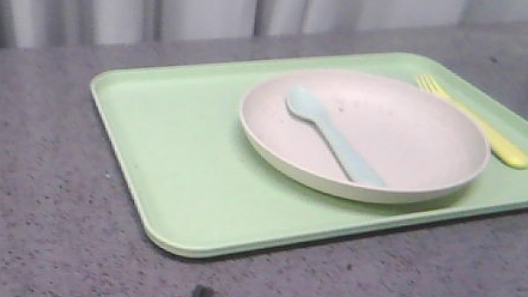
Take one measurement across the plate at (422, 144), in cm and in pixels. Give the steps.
Real size: about 19.4 cm
Edges: (239, 109), (484, 164)
Apparent size = sqrt((484 - 239)^2 + (164 - 109)^2) = 251 px
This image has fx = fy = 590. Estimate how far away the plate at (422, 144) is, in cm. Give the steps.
Distance from the camera = focal length * real size / apparent size = 590 * 19.4 / 251 = 45.6 cm
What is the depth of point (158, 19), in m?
0.70
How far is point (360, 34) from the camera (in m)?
0.73
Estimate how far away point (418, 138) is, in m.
0.51
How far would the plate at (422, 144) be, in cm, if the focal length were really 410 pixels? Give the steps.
Distance from the camera = focal length * real size / apparent size = 410 * 19.4 / 251 = 31.7 cm
